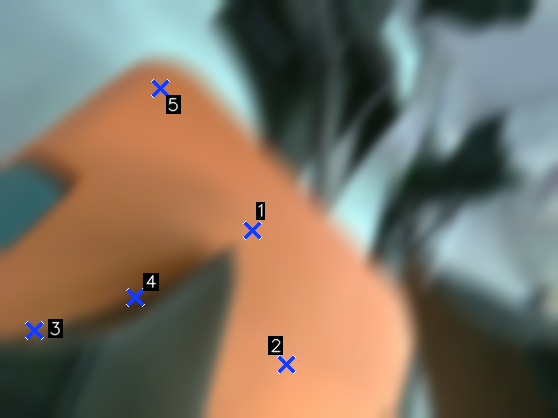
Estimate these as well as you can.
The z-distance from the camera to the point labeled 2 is 16cm.
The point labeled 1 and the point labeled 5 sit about 7cm from each other.
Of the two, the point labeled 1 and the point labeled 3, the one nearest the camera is the point labeled 3.
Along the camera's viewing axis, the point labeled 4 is 10cm out.
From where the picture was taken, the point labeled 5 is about 15cm away.
